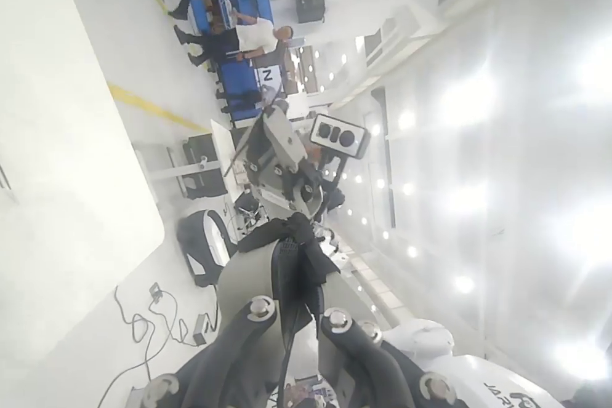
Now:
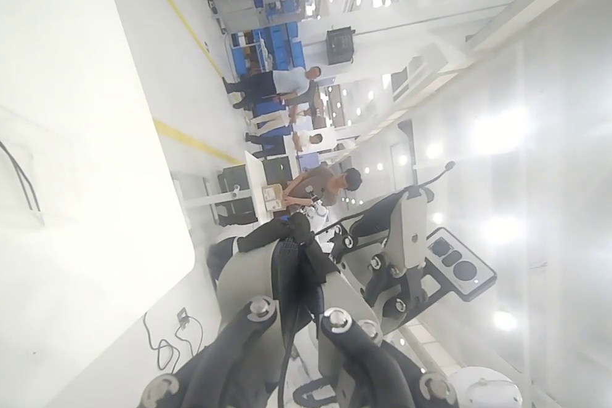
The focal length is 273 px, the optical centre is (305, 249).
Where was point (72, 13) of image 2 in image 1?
out of view
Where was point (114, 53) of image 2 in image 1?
[63, 19]
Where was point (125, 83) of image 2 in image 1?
[78, 52]
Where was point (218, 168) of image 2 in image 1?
[183, 137]
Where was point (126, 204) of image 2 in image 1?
[92, 180]
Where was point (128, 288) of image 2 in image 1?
[102, 261]
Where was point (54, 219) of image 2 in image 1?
[24, 197]
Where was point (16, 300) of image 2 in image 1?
[0, 272]
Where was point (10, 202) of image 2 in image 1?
out of view
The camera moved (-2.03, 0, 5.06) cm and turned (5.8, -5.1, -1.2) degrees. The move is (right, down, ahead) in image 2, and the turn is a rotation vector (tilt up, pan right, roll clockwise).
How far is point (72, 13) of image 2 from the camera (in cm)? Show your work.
Same point in image 1: out of view, so can't triangulate
Estimated depth: about 40.9 cm
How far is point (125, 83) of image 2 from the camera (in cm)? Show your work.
Same point in image 1: (78, 52)
Lens distortion: small
With the camera's turn undone = (78, 52) rotated by (-5.8, 5.1, 1.2) degrees = (132, 98)
Parallax in y = 98 - 83 = 15 px
Pixels from centre = 98 - 249 = -151 px
Depth = (focal length * move down - pixels from centre * move ahead) / parallax = (273 * 0 - (-151) * 5.06) / 15 = (0 - (-764.06)) / 15 = 764.06 / 15 = 50.9 cm
